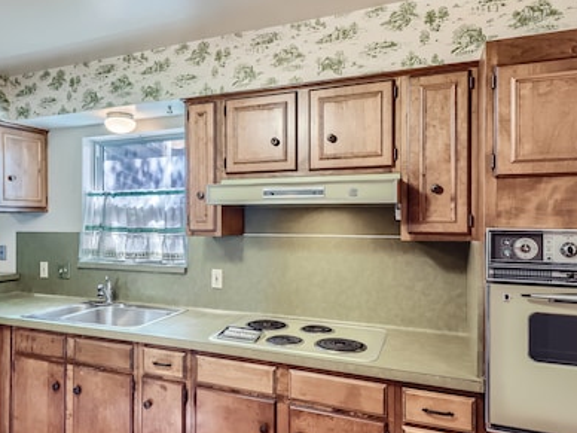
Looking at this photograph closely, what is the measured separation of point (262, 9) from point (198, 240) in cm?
139

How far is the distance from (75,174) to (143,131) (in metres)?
0.67

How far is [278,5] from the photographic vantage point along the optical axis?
221cm

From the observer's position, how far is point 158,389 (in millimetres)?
2140

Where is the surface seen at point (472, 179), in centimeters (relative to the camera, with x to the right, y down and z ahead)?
(79, -16, 198)

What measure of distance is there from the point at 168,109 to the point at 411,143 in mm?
1563

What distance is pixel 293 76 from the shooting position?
2441 millimetres

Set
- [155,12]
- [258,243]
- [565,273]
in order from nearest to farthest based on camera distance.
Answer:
[565,273], [155,12], [258,243]

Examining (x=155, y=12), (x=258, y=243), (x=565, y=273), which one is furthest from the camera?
(x=258, y=243)

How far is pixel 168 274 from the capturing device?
2819 millimetres

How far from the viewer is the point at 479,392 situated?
1.69 m

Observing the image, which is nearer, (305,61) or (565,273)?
(565,273)

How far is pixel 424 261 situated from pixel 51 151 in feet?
8.99

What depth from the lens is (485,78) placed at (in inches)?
66.9

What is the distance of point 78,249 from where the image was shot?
306cm

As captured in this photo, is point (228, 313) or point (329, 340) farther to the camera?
point (228, 313)

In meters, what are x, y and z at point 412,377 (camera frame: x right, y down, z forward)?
(0.48, 0.63, 1.76)

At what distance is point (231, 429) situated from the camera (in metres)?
2.01

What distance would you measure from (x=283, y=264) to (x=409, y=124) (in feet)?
3.44

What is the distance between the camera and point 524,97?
162 centimetres

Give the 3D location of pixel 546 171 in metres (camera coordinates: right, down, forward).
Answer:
(0.88, -0.15, 1.60)

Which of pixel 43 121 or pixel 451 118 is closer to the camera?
pixel 451 118

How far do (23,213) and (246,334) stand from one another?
2.18 meters
